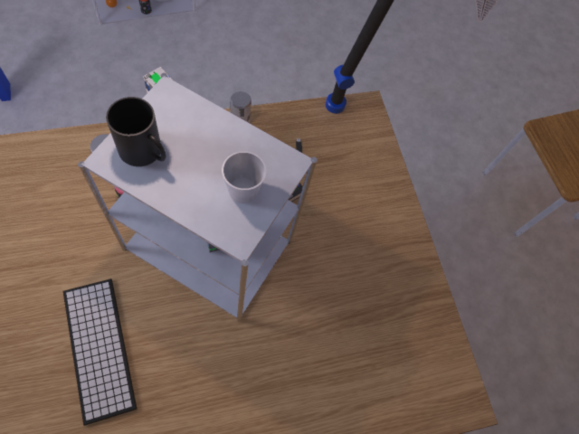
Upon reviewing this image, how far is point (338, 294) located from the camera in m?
1.49

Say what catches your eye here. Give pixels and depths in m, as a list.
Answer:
- mug [131, 122]: 1.050 m
- can [241, 105]: 1.581 m
- keyboard [99, 352]: 1.341 m
- cup [243, 175]: 1.057 m

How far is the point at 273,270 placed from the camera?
150.1cm

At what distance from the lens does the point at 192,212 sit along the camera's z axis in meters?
1.02

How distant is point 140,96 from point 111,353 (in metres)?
1.81

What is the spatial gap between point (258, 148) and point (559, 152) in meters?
1.85

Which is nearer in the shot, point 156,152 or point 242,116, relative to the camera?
point 156,152

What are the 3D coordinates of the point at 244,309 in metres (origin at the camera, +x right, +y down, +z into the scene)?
(-0.125, 0.260, 1.433)

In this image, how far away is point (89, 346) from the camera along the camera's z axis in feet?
4.40

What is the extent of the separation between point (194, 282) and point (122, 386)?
32.5 centimetres

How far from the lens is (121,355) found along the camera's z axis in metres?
1.34

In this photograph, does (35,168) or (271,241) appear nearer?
(271,241)

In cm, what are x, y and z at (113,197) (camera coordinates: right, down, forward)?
(-53.0, -5.9, 154.0)

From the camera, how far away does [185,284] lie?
144.4 centimetres

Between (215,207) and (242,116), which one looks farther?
(242,116)

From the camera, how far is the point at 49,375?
1.32 metres

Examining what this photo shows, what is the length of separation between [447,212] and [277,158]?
1832 millimetres

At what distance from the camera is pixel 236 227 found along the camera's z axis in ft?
3.35
